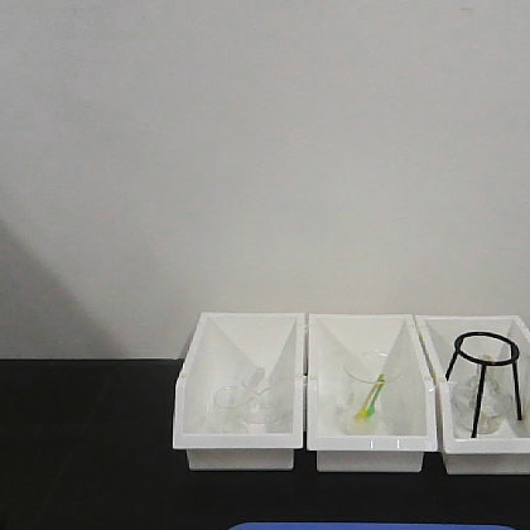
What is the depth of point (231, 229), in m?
0.925
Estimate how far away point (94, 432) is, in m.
0.855
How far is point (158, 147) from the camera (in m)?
0.877
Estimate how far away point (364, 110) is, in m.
0.856
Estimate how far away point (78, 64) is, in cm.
83.6
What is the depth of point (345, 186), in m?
0.900
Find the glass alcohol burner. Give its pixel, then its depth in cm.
(466, 372), 93.9 cm
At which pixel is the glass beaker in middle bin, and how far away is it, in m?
(369, 404), 0.834 m
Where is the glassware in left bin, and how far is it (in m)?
(241, 405), 0.879 m
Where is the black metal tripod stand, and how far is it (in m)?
(458, 340), 0.910 m
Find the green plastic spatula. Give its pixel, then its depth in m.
(371, 412), 0.847 m
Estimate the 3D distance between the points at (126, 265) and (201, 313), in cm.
13.4
